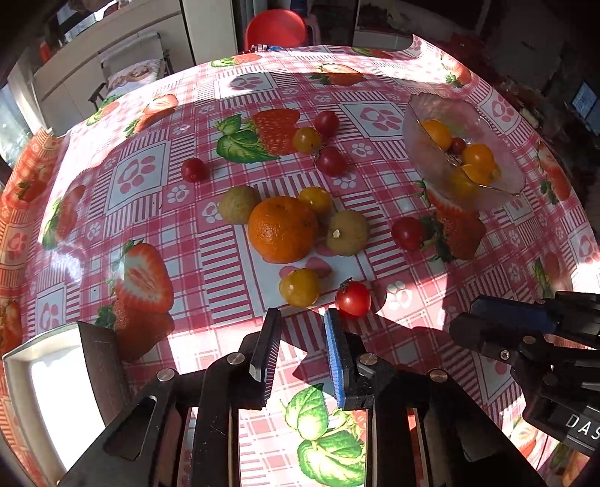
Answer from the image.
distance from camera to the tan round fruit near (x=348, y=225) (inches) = 5.1
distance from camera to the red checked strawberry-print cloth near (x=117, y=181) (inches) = 6.6
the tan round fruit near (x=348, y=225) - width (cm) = 2.4
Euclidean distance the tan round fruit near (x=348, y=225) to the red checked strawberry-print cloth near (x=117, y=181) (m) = 0.222
